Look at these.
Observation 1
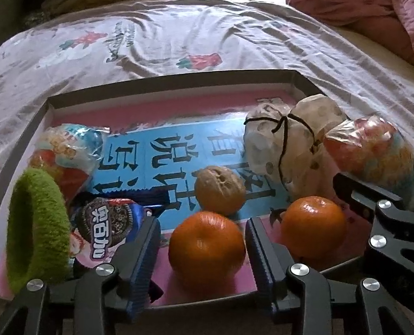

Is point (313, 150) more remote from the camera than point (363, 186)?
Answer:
yes
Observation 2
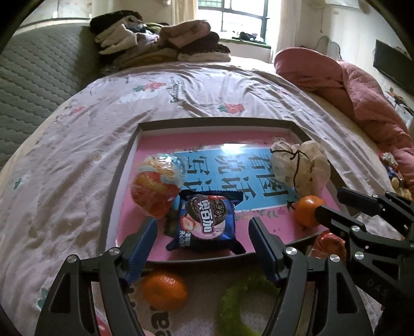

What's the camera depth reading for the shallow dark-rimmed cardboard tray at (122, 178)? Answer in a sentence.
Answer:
It's roughly 186mm from the lens.
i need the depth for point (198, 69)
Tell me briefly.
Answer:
613mm from the camera.
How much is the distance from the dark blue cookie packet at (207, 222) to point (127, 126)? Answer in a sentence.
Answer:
They're about 262mm apart.
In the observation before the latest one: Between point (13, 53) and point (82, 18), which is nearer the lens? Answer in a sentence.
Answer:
Point (13, 53) is closest.
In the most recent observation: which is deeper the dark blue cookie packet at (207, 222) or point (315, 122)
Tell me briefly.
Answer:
point (315, 122)
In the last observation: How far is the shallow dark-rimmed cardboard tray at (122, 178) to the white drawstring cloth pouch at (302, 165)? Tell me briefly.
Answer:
230mm
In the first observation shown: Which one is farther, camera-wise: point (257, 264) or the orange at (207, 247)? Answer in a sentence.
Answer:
The orange at (207, 247), it's more distant.
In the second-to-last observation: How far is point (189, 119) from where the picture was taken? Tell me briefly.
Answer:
Somewhere near 239mm.
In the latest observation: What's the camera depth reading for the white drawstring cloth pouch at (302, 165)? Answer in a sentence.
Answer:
I'd estimate 174mm.
